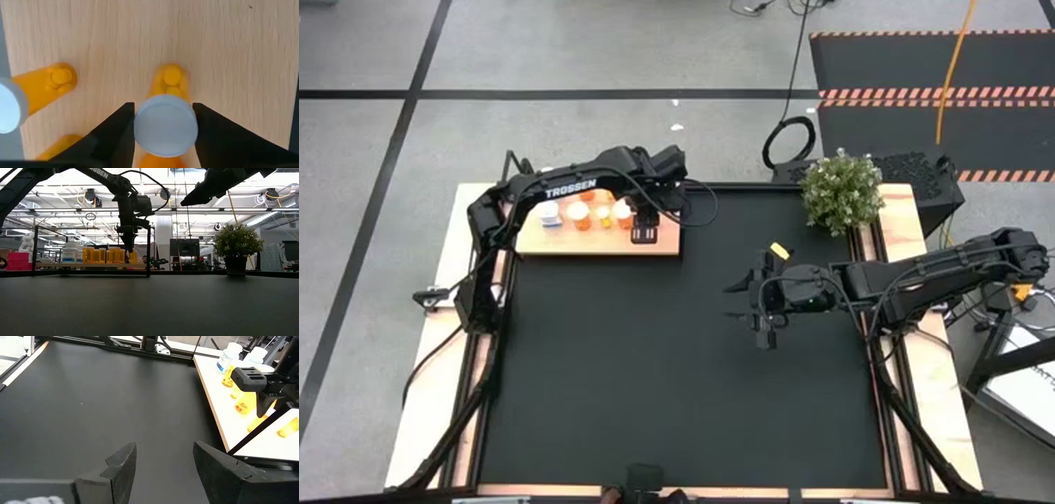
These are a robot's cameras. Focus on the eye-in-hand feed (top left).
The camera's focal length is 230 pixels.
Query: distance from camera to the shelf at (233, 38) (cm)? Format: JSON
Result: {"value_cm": 14}
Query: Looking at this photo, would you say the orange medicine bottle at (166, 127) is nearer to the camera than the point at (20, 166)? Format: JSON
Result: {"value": false}
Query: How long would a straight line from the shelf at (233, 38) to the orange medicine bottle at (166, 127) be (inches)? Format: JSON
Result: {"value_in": 3}
